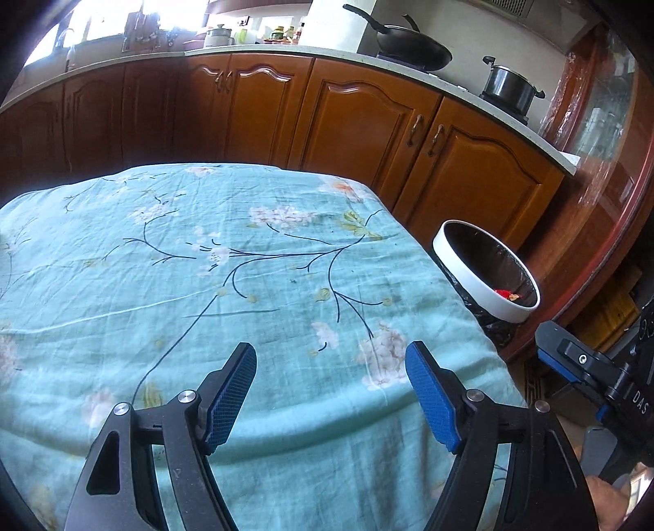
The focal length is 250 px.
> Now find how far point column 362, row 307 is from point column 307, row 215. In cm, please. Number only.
14.7
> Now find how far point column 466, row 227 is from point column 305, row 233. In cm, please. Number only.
30.3
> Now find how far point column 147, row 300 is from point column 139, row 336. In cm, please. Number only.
3.4
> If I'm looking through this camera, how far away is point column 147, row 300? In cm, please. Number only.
16.6
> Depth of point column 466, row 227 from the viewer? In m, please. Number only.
0.403
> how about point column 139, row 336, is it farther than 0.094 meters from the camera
yep
